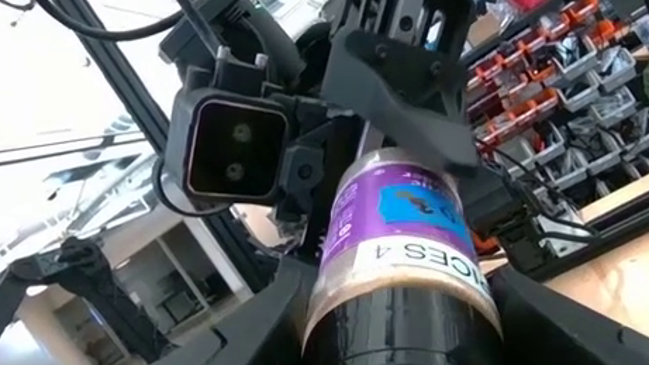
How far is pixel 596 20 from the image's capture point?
1965 mm

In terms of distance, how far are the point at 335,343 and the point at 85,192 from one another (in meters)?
5.008

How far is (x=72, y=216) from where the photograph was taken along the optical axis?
4515mm

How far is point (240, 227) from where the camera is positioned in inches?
27.23

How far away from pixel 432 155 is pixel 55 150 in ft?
14.533

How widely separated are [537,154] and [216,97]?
223.6 cm

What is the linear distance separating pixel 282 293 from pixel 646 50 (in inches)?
96.43

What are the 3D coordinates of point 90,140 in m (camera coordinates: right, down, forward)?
(-2.062, -0.367, 4.185)

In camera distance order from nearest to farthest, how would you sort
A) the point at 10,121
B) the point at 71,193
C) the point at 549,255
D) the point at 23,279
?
the point at 549,255, the point at 23,279, the point at 10,121, the point at 71,193

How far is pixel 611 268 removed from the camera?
0.514 meters

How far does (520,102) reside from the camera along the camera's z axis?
6.989ft

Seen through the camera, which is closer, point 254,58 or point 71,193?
point 254,58

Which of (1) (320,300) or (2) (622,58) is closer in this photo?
(1) (320,300)

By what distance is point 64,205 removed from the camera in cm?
446.7

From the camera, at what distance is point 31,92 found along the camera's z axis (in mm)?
3498

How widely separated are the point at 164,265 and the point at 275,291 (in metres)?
4.699

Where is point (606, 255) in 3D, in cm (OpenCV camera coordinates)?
(36.1, 9.3, 55.0)

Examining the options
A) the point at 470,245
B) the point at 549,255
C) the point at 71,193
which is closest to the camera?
the point at 470,245

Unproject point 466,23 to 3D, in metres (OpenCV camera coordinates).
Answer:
(0.064, -0.071, 0.204)

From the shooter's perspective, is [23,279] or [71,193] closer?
[23,279]

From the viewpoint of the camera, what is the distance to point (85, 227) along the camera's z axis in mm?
4544

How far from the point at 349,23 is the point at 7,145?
13.941 feet

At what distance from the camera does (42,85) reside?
354.1cm
